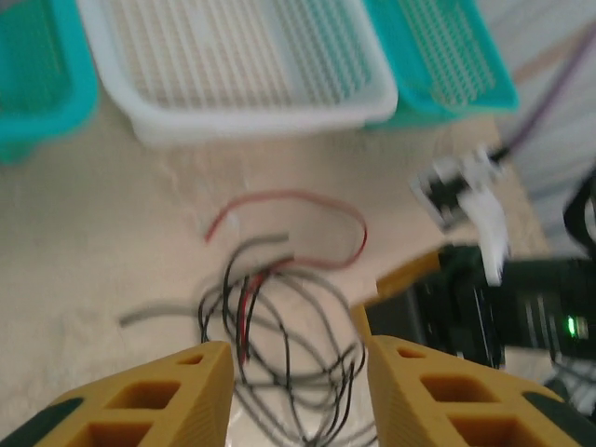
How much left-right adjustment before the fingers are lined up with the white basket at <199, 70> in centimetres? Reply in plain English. It's 9.9 centimeters left.
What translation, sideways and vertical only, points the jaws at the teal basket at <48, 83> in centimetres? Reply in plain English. Roughly 15.8 centimeters left and 5.1 centimeters up.
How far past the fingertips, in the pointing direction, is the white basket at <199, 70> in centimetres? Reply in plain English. 32.6 centimeters.
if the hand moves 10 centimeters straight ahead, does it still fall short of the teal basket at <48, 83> yep
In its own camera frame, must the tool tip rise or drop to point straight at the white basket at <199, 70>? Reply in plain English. Up in the wrist-cam view.
